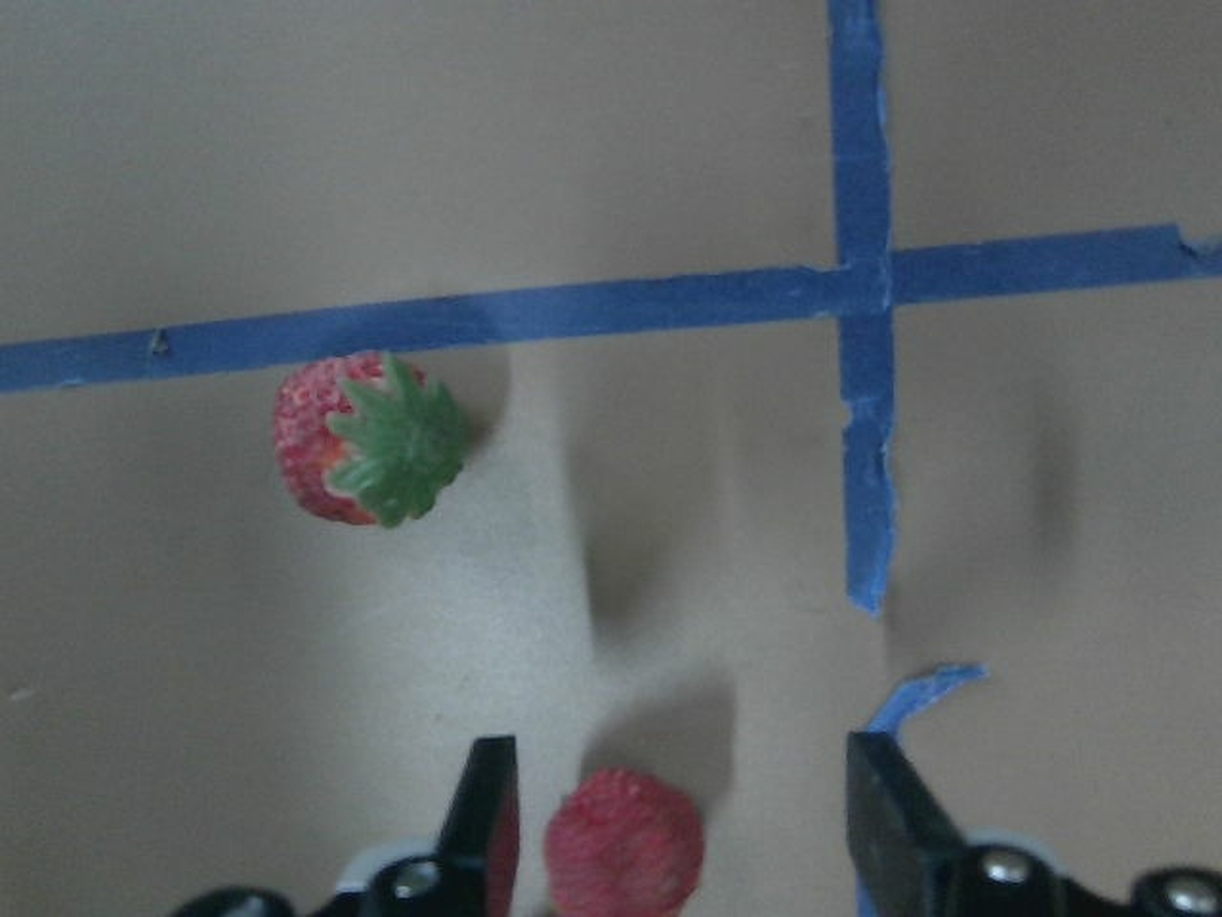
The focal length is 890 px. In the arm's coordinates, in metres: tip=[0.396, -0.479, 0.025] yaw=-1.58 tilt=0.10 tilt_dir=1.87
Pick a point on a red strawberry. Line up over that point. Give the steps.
Red strawberry: pixel (623, 841)
Spot straight below the gripper: (683, 728)
Offset right in the image ~ -0.012 m
Offset up in the image ~ -0.017 m
Image right, in the arm's axes = (cos(yaw), sin(yaw)) = (cos(-1.58), sin(-1.58)) = (-0.009, -1.000)
Image up, in the arm's axes = (-sin(yaw), cos(yaw)) = (1.000, -0.009)
Move = offset right * image right + offset up * image up = -0.012 * (-0.009, -1.000) + (-0.017) * (1.000, -0.009) = (-0.017, 0.012) m
Goal = tip + move = (0.396, -0.479) + (-0.017, 0.012) = (0.379, -0.467) m
Distance to move = sqrt((-0.017)**2 + 0.012**2) = 0.021 m
Lined up already (within 0.02 m)? 0.021 >= 0.02, so no
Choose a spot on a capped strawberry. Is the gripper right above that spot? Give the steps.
Capped strawberry: pixel (369, 442)
Spot straight below the gripper: (683, 728)
Offset right in the image ~ -0.050 m
Offset up in the image ~ 0.064 m
Image right, in the arm's axes = (cos(yaw), sin(yaw)) = (cos(-1.58), sin(-1.58)) = (-0.009, -1.000)
Image up, in the arm's axes = (-sin(yaw), cos(yaw)) = (1.000, -0.009)
Move = offset right * image right + offset up * image up = -0.050 * (-0.009, -1.000) + 0.064 * (1.000, -0.009) = (0.064, 0.049) m
Goal = tip + move = (0.396, -0.479) + (0.064, 0.049) = (0.460, -0.430) m
Distance to move = sqrt(0.064**2 + 0.049**2) = 0.081 m
Lined up (within 0.02 m)? 0.081 >= 0.02, so no
